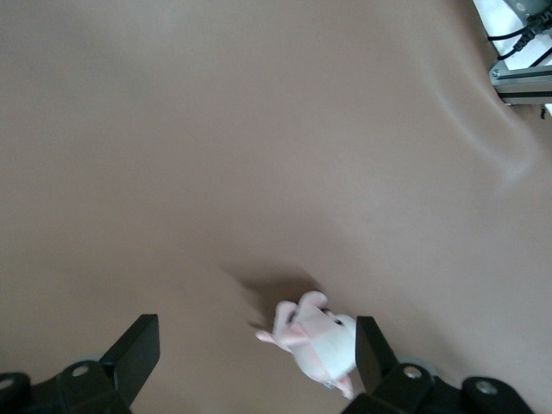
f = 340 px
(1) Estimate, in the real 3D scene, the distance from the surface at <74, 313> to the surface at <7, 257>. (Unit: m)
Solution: 0.141 metres
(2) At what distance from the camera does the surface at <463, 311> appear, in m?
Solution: 0.677 metres
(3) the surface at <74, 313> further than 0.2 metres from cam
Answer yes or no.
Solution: yes
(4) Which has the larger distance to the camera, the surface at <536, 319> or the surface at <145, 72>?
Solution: the surface at <536, 319>
